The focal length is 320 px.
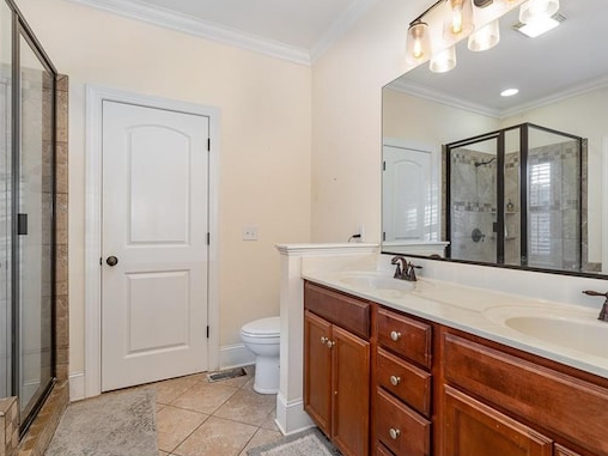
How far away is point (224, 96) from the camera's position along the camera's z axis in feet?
8.53

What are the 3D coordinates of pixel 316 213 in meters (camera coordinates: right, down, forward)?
(0.11, -0.12, 2.82)

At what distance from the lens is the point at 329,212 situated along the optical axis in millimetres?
2615

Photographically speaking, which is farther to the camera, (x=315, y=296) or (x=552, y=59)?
(x=315, y=296)

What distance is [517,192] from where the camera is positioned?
1320 millimetres

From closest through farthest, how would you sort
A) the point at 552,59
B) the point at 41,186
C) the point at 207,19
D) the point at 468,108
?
the point at 552,59, the point at 468,108, the point at 41,186, the point at 207,19

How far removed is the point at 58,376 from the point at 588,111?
3.06m

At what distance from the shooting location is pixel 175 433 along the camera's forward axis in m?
1.78

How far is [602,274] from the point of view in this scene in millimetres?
1048

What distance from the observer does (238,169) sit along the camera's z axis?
2632mm

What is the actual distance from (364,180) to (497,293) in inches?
44.3

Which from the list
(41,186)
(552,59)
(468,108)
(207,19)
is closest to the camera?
(552,59)

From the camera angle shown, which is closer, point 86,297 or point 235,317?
point 86,297

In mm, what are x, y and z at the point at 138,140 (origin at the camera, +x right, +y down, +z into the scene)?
(-1175, -619, 2324)

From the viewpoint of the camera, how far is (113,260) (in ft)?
7.36

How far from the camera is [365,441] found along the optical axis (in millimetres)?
1294

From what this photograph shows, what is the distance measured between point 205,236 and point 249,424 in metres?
1.33

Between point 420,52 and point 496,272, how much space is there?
3.83 ft

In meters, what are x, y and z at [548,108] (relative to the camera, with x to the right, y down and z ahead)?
(0.93, -0.45, 1.22)

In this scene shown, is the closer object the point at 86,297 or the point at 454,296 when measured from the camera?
the point at 454,296

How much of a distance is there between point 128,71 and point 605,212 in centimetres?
276

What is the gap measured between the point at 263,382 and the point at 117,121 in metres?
2.05

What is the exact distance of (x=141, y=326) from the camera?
2341 mm
